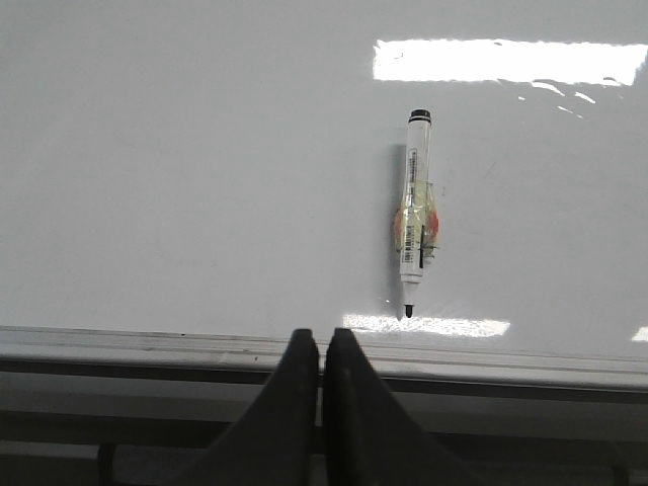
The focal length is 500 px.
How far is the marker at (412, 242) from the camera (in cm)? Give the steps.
True size ≈ 13.7 cm
Edge pixels: (408, 317), (420, 110)
Size in pixels = √((420 - 408)² + (317 - 110)²) = 207 px
Depth = focal length × true size / size in pixels = 500 × 13.7 / 207 = 33.1 cm
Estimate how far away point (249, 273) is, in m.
0.33
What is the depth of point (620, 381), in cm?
31.8
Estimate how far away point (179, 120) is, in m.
0.36
